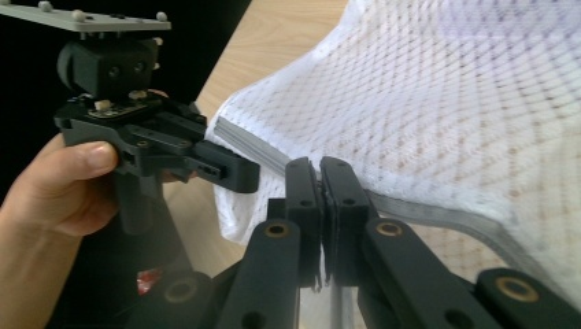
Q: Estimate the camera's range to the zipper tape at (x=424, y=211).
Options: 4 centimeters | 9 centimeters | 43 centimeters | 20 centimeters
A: 9 centimeters
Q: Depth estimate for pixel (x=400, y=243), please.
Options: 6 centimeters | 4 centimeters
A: 6 centimeters
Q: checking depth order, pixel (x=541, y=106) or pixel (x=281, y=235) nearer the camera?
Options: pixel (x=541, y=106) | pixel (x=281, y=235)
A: pixel (x=281, y=235)
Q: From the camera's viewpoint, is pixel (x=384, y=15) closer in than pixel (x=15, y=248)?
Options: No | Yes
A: Yes
